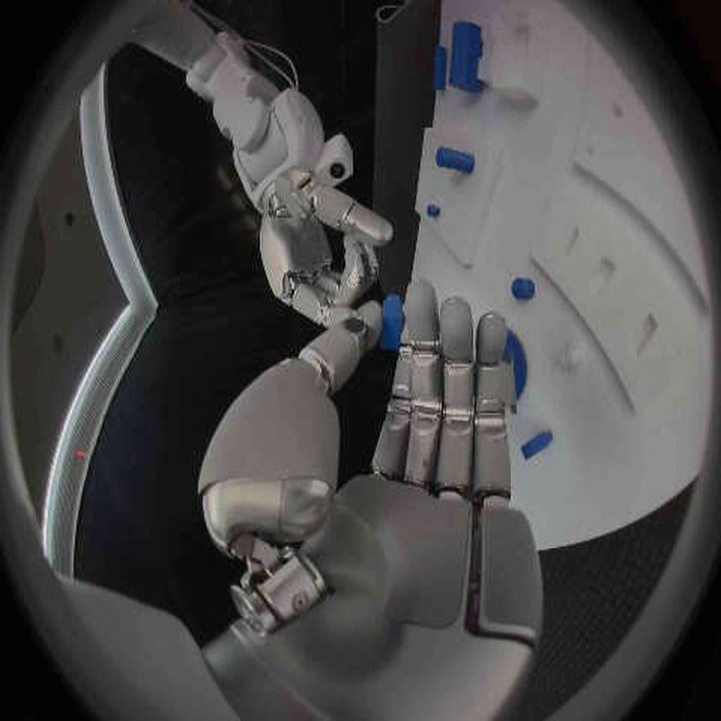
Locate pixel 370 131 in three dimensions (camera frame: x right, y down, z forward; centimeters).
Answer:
(1.9, -51.2, 43.6)

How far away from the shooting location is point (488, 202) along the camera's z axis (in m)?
0.143

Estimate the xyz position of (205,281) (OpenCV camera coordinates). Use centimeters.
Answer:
(-120.8, -48.3, 124.9)

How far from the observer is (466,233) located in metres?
0.178

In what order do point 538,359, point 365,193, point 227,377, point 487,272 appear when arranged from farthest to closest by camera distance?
point 227,377 > point 365,193 > point 487,272 > point 538,359

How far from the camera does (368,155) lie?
1.611ft

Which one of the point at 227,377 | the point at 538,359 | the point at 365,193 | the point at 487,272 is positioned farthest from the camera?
the point at 227,377

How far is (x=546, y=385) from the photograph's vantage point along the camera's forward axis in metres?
0.119

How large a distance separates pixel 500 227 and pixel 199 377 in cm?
119.9

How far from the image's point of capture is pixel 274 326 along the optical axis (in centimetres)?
100.5

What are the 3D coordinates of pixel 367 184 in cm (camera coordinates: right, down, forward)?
(1.2, -44.9, 56.2)

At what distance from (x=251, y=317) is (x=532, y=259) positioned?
1.220 metres

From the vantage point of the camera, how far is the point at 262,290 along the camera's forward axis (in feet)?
3.887

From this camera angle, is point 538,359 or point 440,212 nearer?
point 538,359

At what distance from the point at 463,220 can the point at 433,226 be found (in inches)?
2.45

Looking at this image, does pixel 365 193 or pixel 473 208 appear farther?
pixel 365 193

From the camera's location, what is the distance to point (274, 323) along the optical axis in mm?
1017

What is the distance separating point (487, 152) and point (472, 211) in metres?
0.048

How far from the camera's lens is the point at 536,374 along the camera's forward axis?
5.04 inches

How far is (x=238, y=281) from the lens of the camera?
4.175 feet

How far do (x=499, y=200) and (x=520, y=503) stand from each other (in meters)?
0.223

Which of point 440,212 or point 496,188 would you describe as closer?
point 496,188

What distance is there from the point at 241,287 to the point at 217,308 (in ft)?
0.661
